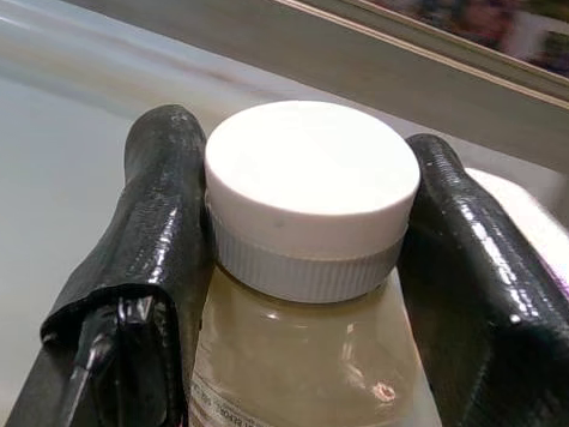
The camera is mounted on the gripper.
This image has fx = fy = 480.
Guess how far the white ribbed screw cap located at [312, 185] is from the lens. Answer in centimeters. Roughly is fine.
About 7 cm
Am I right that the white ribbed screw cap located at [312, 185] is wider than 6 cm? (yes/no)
No
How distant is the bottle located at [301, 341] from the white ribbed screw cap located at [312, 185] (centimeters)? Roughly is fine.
About 3 cm
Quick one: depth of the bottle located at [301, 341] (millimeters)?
About 78 mm
